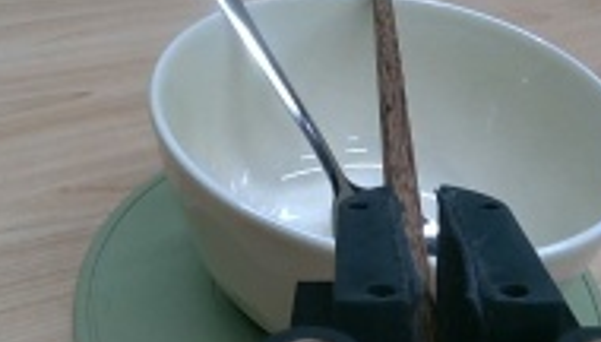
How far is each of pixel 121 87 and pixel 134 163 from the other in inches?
2.06

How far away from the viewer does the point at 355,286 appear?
0.078m

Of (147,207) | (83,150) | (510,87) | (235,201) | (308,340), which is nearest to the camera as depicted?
(308,340)

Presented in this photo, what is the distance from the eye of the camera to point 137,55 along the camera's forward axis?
0.311 metres

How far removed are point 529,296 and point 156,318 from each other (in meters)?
0.137

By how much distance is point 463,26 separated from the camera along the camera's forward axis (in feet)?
0.694

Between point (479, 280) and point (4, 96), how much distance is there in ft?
0.795

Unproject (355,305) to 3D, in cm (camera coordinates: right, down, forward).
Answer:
(0.6, 1.5, 7.5)

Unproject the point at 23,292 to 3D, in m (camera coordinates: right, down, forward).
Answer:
(-0.079, 0.035, 0.199)

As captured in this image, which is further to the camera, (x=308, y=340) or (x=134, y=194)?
(x=134, y=194)

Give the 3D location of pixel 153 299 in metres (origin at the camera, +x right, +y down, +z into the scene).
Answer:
(-0.042, 0.037, 0.197)

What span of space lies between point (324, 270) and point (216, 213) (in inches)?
1.00

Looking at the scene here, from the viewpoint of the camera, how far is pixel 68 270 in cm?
20.6

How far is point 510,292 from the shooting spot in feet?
0.252

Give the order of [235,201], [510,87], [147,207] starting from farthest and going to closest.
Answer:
1. [147,207]
2. [510,87]
3. [235,201]

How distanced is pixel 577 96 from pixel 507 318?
133 mm

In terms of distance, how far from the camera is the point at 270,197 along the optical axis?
0.702ft

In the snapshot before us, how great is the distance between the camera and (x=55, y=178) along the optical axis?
24.0 centimetres

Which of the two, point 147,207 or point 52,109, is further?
point 52,109

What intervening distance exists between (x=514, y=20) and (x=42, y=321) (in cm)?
29.7

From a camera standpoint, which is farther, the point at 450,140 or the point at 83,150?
the point at 83,150

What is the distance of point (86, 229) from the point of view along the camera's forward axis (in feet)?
0.727

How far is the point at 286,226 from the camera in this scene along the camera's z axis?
0.127m
